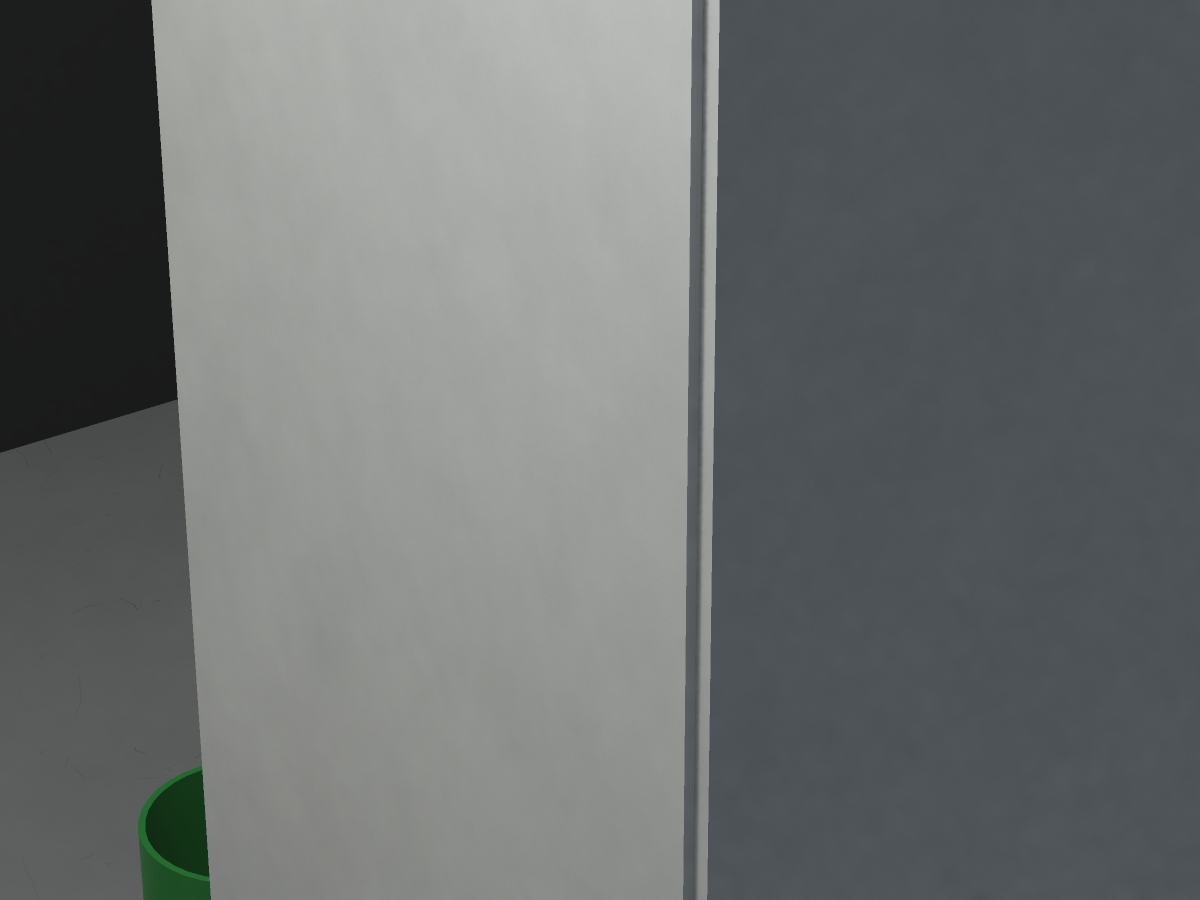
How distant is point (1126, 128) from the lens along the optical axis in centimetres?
109.8

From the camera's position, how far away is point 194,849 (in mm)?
1667

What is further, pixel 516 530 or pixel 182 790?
pixel 182 790

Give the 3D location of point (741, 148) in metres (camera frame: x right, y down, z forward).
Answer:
(0.038, -0.080, 1.025)

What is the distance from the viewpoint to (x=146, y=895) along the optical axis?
1617mm

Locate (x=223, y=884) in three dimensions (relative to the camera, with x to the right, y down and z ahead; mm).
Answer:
(-146, 169, 1497)

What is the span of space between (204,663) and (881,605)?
396 millimetres

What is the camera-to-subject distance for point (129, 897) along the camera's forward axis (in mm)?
1725

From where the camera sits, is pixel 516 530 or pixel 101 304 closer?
pixel 516 530

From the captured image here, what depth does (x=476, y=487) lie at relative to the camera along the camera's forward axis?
3.934 feet

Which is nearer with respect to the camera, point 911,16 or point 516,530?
point 911,16

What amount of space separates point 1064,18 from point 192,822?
0.723m

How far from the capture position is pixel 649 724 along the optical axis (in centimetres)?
113.9

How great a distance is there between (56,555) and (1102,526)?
921mm

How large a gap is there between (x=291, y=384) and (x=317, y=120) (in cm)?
11.4

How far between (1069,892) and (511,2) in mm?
351

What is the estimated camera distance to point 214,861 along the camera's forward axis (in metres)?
1.498

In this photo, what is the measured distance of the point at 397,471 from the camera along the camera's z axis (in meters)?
1.248

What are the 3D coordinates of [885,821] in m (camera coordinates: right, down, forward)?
(0.087, 0.113, 1.172)

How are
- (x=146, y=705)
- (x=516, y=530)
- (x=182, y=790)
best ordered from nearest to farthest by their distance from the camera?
(x=516, y=530) → (x=182, y=790) → (x=146, y=705)

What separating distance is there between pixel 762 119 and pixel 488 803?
0.318 metres

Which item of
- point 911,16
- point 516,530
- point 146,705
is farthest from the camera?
point 146,705

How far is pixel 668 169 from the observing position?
3.411 feet
